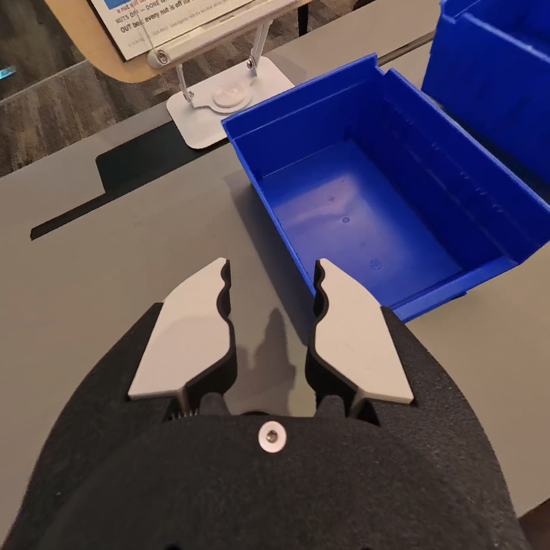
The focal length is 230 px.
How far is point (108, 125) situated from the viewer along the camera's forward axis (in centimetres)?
157.1

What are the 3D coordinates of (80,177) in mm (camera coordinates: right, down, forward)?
(-351, -176, 416)

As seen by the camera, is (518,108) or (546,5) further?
(546,5)

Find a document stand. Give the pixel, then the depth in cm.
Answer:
(190, 125), 42.4 cm

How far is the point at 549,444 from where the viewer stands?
0.741ft

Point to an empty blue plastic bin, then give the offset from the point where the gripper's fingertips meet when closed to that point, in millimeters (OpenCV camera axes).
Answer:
(297, 154), offset (37, -181, 219)

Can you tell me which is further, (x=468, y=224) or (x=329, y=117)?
(x=329, y=117)

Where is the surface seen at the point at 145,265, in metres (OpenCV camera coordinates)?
(-0.191, -0.013, 0.340)

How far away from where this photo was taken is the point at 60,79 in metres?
1.841

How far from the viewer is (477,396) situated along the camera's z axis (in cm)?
24.5

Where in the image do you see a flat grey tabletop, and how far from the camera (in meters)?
(119, 282), 0.335 meters

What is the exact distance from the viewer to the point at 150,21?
0.843 feet

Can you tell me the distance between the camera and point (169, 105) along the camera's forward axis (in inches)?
17.63

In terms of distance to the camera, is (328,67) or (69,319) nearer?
(69,319)

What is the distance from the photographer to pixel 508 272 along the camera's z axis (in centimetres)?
28.2

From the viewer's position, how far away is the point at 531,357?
0.823 feet

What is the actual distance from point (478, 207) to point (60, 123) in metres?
2.456

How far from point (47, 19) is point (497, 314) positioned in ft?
13.117

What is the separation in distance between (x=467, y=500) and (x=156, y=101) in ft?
7.074

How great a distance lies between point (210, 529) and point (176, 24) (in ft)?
1.358
